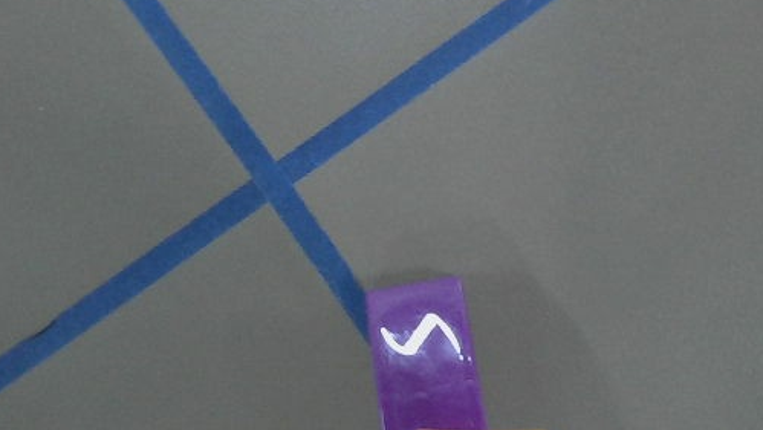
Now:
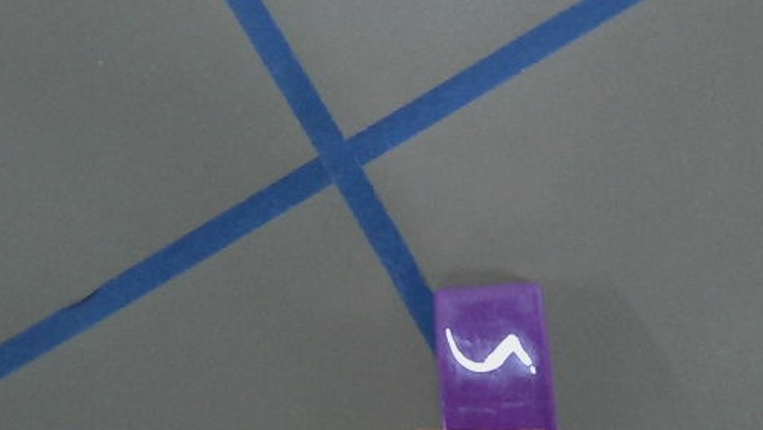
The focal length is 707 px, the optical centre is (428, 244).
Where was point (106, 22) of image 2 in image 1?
[44, 71]
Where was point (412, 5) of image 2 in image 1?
[326, 34]
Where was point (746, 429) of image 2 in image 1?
[660, 392]
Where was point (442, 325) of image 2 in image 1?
[376, 322]
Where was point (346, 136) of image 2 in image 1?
[276, 158]
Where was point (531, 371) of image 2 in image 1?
[460, 359]
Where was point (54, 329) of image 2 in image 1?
[17, 361]
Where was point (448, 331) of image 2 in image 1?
[383, 328]
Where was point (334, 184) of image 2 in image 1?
[268, 203]
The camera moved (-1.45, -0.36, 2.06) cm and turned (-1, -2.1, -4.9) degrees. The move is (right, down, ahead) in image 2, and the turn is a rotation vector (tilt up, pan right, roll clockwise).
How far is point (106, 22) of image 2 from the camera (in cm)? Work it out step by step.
Match in image 1: (44, 71)
Lens distortion: small
With the camera's turn undone = (44, 71) rotated by (1, 2.1, 4.9) degrees = (91, 31)
Parallax in x = 91 - 106 = -15 px
Pixels from centre = 91 - 428 = -337 px
Depth = (focal length × move right - pixels from centre × move ahead) / parallax = (707 × (-1.45) - (-337) × 2.06) / (-15) = (-1025.15 - (-694.22)) / (-15) = -330.93 / (-15) = 22.1 cm
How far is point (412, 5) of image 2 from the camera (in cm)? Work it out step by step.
Match in image 1: (326, 34)
Lens distortion: small
With the camera's turn undone = (326, 34) rotated by (1, 2.1, 4.9) degrees = (371, 15)
Parallax in x = 371 - 412 = -41 px
Pixels from centre = 371 - 428 = -57 px
Depth = (focal length × move right - pixels from centre × move ahead) / parallax = (707 × (-1.45) - (-57) × 2.06) / (-41) = (-1025.15 - (-117.42)) / (-41) = -907.73 / (-41) = 22.1 cm
